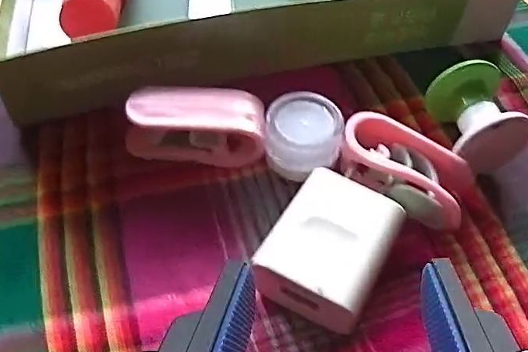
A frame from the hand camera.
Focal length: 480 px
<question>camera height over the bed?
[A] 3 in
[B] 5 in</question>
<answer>B</answer>
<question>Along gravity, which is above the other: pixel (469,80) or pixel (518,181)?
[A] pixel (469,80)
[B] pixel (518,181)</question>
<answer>A</answer>
